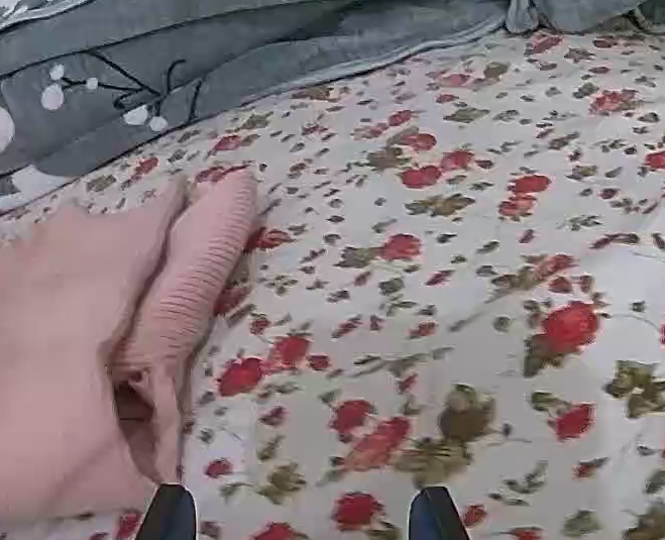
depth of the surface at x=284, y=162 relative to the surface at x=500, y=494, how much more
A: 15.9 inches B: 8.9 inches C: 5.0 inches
B
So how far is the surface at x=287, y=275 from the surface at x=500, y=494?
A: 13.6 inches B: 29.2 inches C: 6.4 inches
C
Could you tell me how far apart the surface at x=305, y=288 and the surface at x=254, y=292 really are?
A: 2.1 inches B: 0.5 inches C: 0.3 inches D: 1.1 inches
D
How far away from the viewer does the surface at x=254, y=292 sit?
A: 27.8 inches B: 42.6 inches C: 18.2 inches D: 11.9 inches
D
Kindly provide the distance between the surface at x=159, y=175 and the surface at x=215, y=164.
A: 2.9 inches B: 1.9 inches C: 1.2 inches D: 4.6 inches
B
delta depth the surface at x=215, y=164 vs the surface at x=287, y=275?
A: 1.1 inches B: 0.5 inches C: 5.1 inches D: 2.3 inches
C
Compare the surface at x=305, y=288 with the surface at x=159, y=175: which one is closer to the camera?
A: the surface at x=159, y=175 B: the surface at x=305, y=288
B
